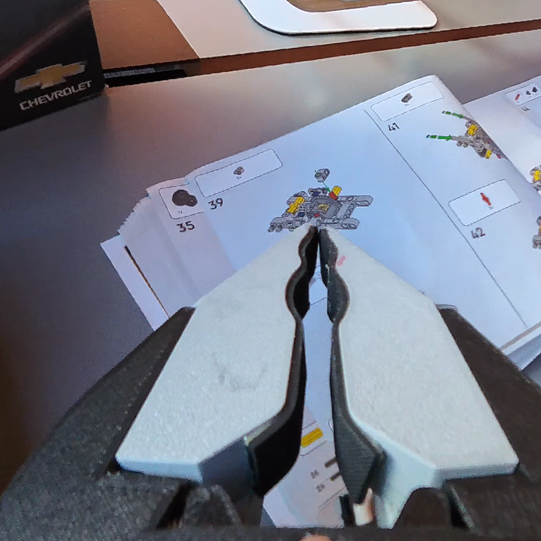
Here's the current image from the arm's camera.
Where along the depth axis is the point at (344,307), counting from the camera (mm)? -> About 95 mm
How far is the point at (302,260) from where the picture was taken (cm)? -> About 11.3 cm
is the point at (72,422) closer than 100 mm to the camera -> Yes
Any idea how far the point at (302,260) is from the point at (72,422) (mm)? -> About 63 mm
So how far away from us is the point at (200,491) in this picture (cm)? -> About 6.2 cm
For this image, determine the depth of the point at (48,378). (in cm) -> About 20.2 cm
